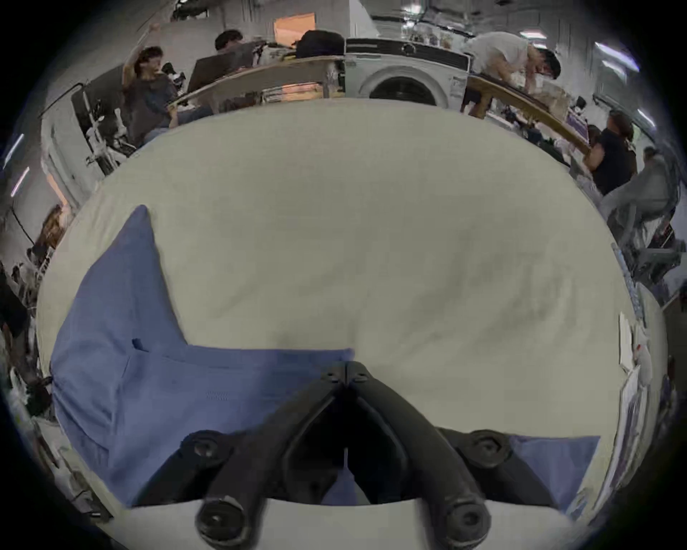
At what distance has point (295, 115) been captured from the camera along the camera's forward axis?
1.279 ft

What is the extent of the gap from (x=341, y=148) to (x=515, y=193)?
13.98 inches

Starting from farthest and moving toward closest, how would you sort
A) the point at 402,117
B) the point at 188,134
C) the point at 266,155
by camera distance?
the point at 188,134
the point at 402,117
the point at 266,155

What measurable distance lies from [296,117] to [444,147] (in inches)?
13.21

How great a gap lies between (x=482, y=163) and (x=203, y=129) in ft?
2.558

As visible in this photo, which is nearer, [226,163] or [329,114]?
[226,163]

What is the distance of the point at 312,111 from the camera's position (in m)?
0.410

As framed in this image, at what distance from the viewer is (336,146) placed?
0.292 metres

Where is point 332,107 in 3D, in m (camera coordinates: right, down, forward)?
(-0.027, -0.440, 0.418)

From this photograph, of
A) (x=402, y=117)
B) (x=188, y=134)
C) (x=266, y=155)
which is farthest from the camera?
(x=188, y=134)

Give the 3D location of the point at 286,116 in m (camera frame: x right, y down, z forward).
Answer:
(-0.144, -0.399, 0.396)

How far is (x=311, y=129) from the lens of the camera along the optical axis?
0.319 meters

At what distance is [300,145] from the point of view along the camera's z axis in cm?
29.2

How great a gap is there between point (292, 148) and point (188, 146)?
1.157 feet

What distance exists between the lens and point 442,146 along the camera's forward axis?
0.974 ft

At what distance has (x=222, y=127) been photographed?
408mm

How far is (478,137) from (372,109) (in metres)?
0.275

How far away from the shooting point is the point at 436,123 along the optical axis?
367mm

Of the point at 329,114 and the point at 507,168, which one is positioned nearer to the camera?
the point at 507,168

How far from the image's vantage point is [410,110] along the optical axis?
1.375ft

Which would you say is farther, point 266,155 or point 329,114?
point 329,114

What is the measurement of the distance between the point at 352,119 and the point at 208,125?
0.536 meters

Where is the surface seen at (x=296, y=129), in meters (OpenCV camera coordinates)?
(-0.092, -0.286, 0.326)
